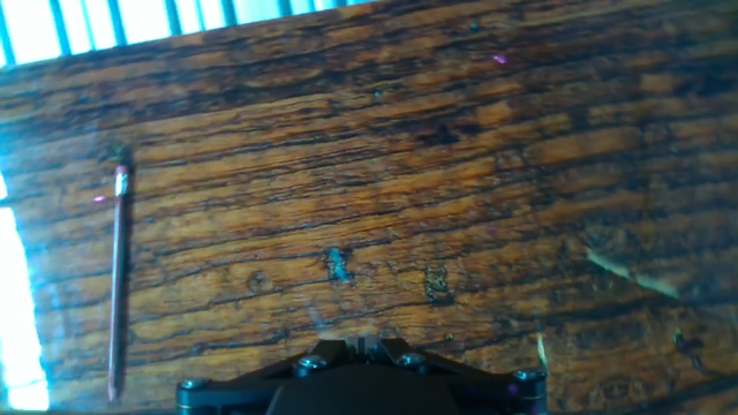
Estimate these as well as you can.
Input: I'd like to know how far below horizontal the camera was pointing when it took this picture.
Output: 84°
